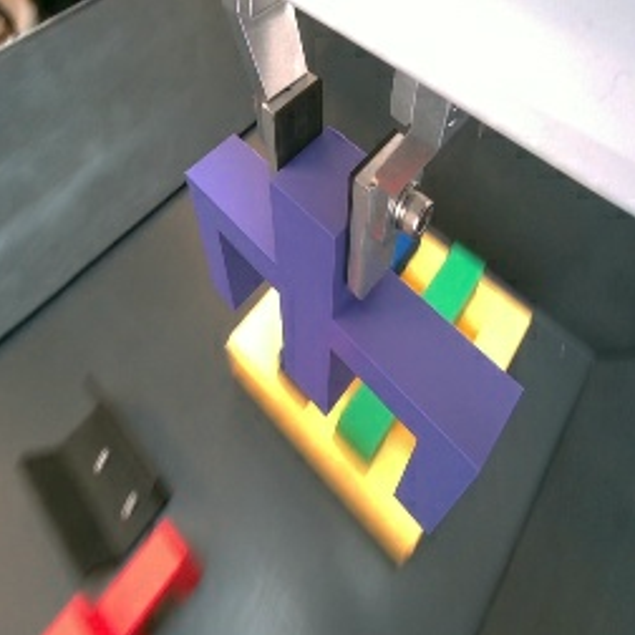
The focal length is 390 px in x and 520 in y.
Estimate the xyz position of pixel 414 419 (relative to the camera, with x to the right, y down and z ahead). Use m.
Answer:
(0.033, 0.026, 0.133)

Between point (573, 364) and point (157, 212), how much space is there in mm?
558

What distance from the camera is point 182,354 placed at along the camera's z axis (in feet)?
1.512

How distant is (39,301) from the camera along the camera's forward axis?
481mm

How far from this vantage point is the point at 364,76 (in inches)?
20.28

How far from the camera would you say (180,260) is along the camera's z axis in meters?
0.520

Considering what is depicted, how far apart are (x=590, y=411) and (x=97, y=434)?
0.525 m

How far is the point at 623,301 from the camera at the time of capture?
0.420 meters

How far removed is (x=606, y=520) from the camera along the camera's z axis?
1.116 ft

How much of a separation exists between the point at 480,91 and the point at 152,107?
58.6 cm

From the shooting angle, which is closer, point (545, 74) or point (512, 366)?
point (545, 74)

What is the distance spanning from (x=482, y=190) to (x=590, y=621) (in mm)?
339

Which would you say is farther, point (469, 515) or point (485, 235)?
point (485, 235)

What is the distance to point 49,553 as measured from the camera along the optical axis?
36.7cm

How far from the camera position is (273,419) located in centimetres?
42.1

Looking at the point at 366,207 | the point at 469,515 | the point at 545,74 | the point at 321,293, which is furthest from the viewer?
the point at 469,515

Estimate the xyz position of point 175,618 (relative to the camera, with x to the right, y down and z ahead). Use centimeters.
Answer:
(-12.8, 20.4, 34.7)

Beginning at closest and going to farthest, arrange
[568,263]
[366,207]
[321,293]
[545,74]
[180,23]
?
[545,74], [366,207], [321,293], [568,263], [180,23]

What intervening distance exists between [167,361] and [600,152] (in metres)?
0.458

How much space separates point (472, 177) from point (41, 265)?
541 millimetres

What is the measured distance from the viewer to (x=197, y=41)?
0.584m

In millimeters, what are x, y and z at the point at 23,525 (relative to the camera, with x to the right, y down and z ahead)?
(-290, 154, 377)

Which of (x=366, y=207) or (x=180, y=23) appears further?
(x=180, y=23)
